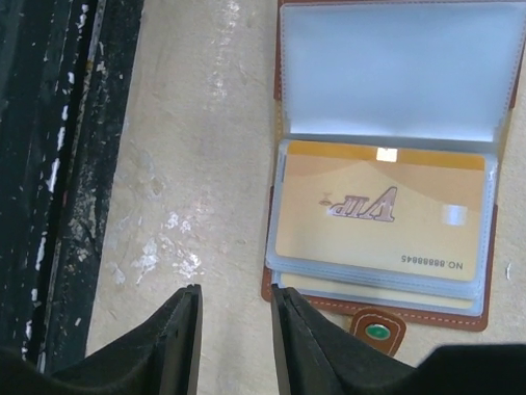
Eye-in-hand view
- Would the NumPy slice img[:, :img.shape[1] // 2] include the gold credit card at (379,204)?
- no
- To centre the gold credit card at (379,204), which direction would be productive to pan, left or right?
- right
